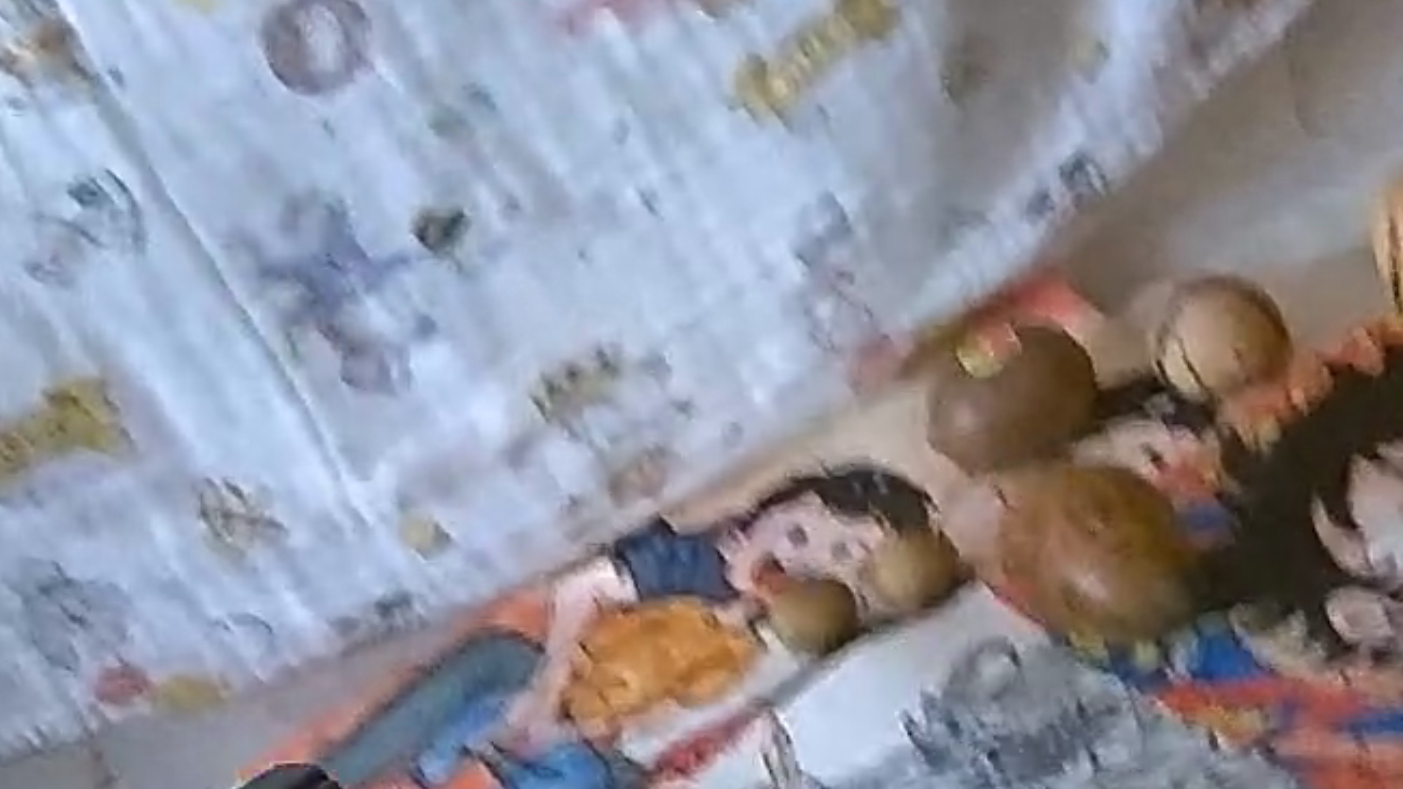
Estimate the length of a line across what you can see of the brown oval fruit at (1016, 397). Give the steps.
Real size: about 6.5 cm
Endpoints: (929, 437), (1094, 362)
Size in the image = sqrt((1094 - 929)^2 + (437 - 362)^2) = 181 px
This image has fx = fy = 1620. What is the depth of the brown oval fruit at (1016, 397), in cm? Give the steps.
Depth = focal length * real size / size in the image = 1620 * 6.5 / 181 = 58.2 cm
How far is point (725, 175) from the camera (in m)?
0.565
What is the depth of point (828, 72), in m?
0.567
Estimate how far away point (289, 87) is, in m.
0.500
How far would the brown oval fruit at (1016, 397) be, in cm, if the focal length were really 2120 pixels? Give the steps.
Depth = focal length * real size / size in the image = 2120 * 6.5 / 181 = 76.1 cm
